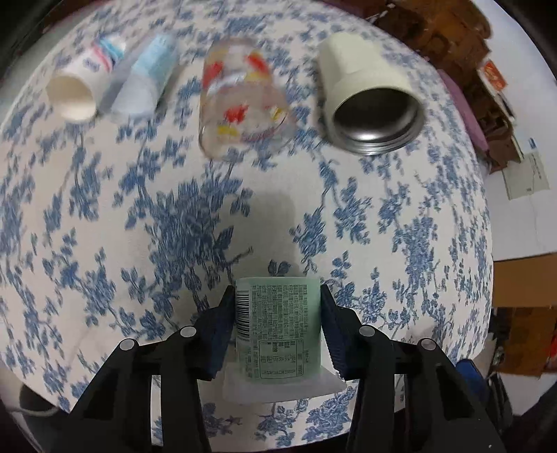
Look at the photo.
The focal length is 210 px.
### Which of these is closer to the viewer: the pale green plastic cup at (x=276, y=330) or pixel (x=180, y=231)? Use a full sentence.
Out of the pale green plastic cup at (x=276, y=330) and pixel (x=180, y=231), closest to the camera is the pale green plastic cup at (x=276, y=330).

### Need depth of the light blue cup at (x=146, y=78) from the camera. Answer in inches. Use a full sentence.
From where the picture was taken, the light blue cup at (x=146, y=78) is about 4.1 inches away.

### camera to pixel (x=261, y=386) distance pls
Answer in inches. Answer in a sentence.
The distance from the camera to pixel (x=261, y=386) comes out to 3.2 inches.

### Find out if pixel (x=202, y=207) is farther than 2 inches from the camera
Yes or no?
yes

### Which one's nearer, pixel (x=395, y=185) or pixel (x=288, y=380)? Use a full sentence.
Weighing pixel (x=395, y=185) against pixel (x=288, y=380) for camera distance, the nearer is pixel (x=288, y=380).

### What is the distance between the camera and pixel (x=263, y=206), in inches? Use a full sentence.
From where the picture was taken, pixel (x=263, y=206) is about 6.3 inches away.

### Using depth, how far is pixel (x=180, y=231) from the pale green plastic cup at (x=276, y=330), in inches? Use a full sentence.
The distance of pixel (x=180, y=231) from the pale green plastic cup at (x=276, y=330) is about 3.8 inches.

